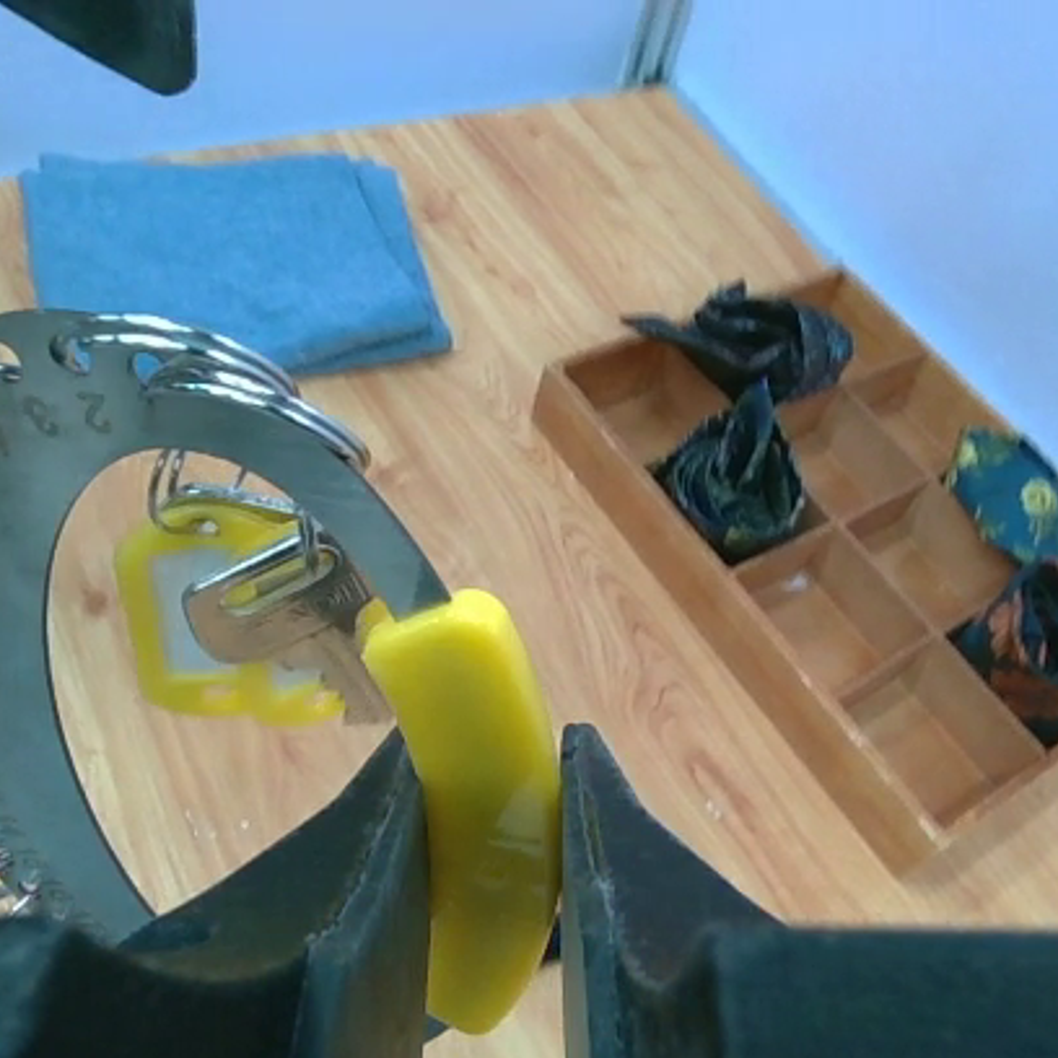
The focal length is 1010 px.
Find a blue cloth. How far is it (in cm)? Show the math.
Location: (289, 258)
Edge pixels: (33, 267), (422, 263)
Apparent span = √((422 − 33)² + (267 − 263)²) = 389 px
Real span ≈ 23.8 cm
Distance from the camera = focal length × real span / apparent span = 1010 × 23.8 / 389 = 61.8 cm
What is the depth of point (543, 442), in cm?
63.2
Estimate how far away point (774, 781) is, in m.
0.54
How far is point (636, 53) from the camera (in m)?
0.91
